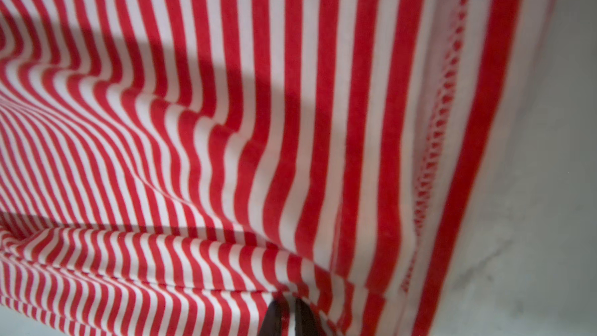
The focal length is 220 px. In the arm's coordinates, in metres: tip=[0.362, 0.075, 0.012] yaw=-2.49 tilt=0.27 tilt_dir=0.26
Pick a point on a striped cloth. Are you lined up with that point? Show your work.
Striped cloth: at (185, 170)
Spot straight below the gripper: (284, 314)
Error right in the image: about -0.037 m
Error up in the image: about 0.057 m
Image right, in the arm's axes = (cos(yaw), sin(yaw)) = (cos(-2.49), sin(-2.49)) = (-0.795, -0.606)
Image up, in the arm's axes = (-sin(yaw), cos(yaw)) = (0.606, -0.795)
Move = error right * image right + error up * image up = -0.037 * (-0.795, -0.606) + 0.057 * (0.606, -0.795) = (0.064, -0.023) m
Target = tip + move = (0.362, 0.075) + (0.064, -0.023) = (0.426, 0.052) m
Length of the move = sqrt(0.064^2 + (-0.023)^2) = 0.068 m
Lined up (within 0.02 m)? 0.068 >= 0.02, so no
